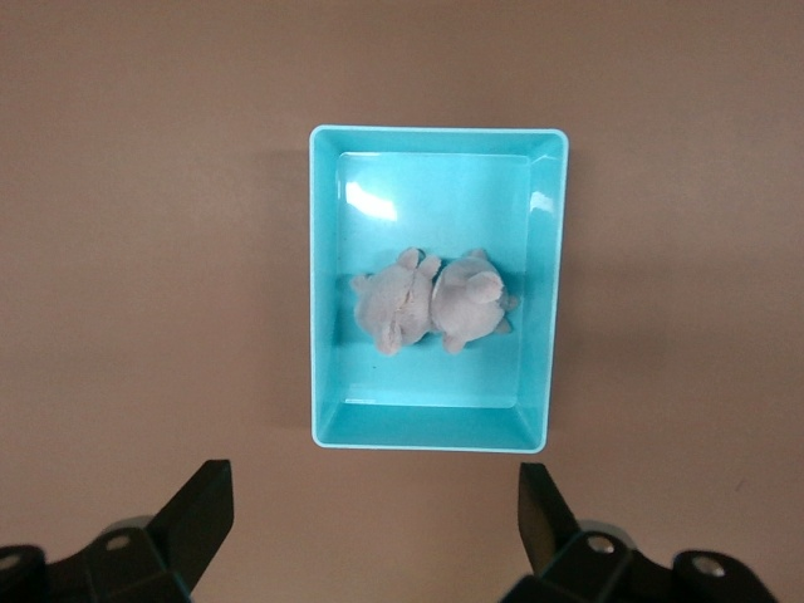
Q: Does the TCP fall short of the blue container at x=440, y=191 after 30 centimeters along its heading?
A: Yes.
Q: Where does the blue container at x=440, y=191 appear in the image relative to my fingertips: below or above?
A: Above.
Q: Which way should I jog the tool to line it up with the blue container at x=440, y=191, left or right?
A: right
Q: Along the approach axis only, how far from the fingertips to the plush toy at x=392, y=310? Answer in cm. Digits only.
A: 35.2
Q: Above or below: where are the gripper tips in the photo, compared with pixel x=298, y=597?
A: Above.
